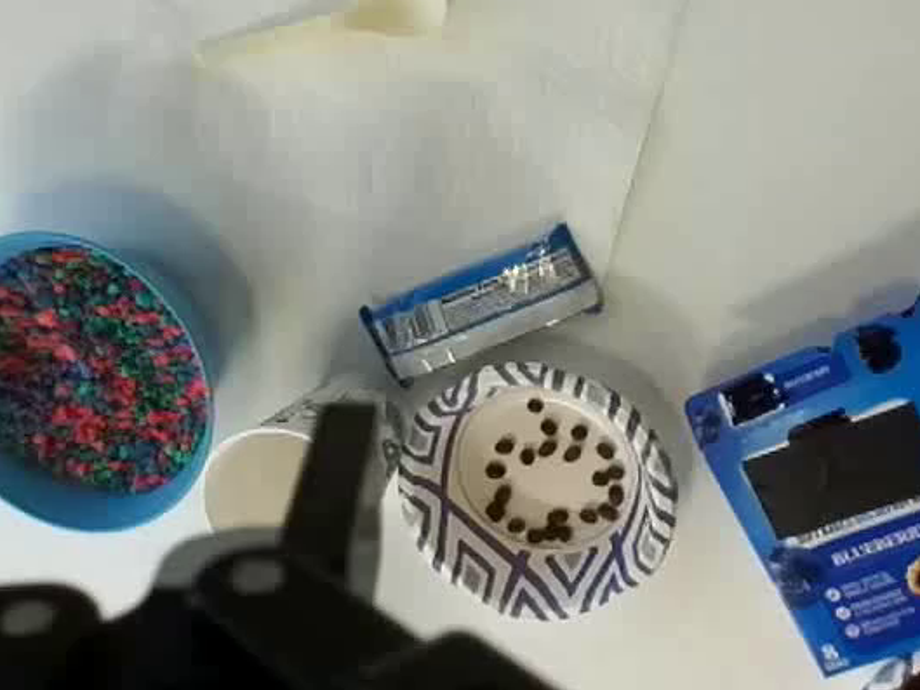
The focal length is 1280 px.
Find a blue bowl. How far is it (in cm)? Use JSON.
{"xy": [47, 497], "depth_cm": 75.4}
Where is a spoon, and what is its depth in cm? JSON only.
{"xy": [395, 7], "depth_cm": 64.7}
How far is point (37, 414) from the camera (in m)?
0.754
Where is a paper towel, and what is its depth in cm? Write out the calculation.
Pixel: (449, 141)
Edge pixels: (131, 24), (635, 160)
Size in pixels = sqrt((635 - 131)**2 + (160 - 24)**2) = 522 px
Real size ~ 28.2 cm
Distance = focal length * real size / size in pixels = 1280 * 28.2 / 522 = 69.1 cm
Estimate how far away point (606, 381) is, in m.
0.681
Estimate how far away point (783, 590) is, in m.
0.646
